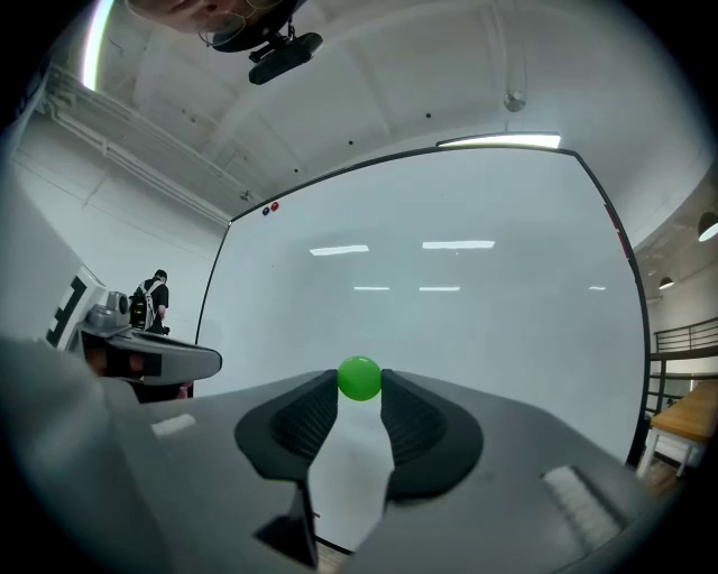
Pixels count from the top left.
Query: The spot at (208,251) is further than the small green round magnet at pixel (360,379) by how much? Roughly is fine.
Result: About 216 centimeters further away.
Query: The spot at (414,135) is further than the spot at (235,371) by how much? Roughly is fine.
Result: 123 centimeters.
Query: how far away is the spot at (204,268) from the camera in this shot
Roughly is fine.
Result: Close to 224 centimeters.
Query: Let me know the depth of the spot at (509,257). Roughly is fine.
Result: It's about 19 centimeters away.
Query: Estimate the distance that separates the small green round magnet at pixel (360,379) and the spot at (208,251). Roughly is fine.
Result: approx 341 centimeters
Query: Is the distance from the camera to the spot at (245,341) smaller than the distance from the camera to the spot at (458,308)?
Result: no
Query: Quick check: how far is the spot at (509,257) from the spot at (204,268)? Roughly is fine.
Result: It comes to 347 centimeters.
